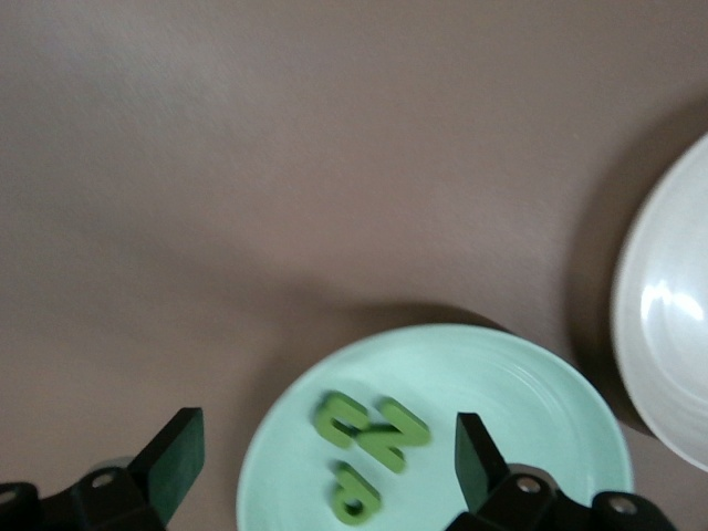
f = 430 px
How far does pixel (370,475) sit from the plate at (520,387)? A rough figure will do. The distance is about 94mm.
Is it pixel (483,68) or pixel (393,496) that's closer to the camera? Should be pixel (483,68).
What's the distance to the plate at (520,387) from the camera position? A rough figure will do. Its depth is about 221mm.
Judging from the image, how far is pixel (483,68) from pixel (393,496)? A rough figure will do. 227mm
